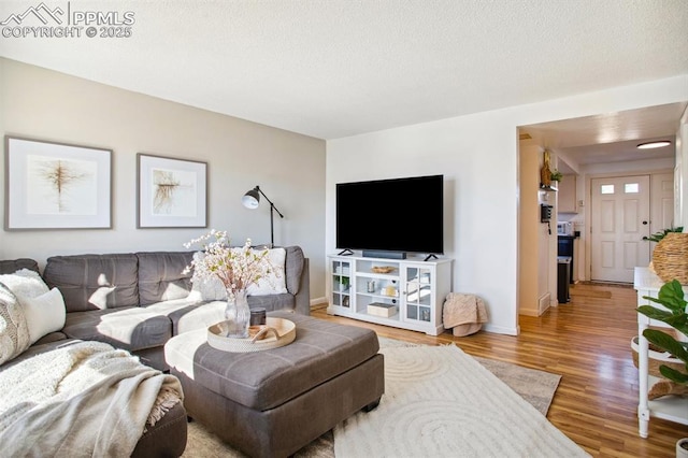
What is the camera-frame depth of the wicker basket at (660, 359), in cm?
232.1
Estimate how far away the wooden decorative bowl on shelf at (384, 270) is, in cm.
439.8
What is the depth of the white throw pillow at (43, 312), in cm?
214.6
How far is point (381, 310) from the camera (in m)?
4.344
